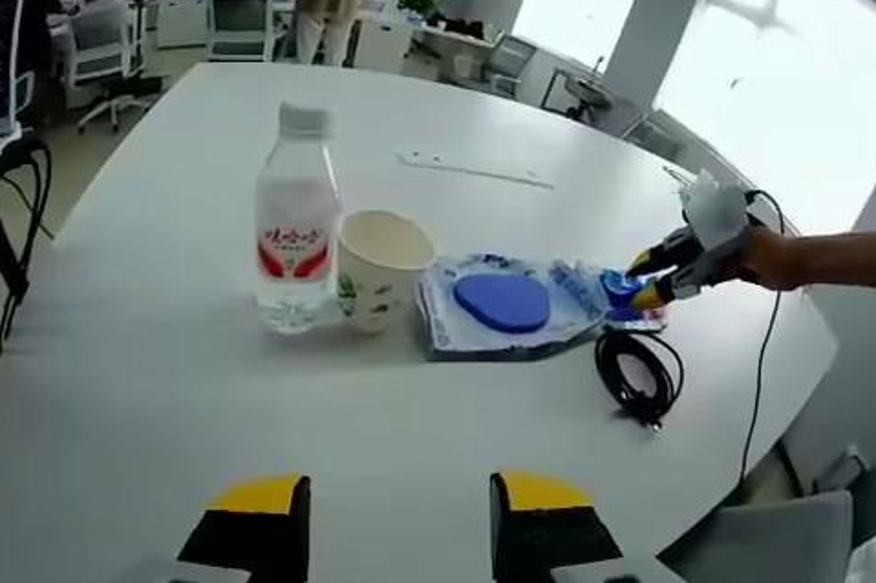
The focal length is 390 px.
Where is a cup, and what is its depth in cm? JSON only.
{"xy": [383, 293], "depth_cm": 27.7}
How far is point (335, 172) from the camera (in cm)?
48.5
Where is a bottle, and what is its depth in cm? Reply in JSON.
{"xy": [299, 205], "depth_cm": 21.4}
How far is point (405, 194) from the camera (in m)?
0.48
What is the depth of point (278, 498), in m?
0.09
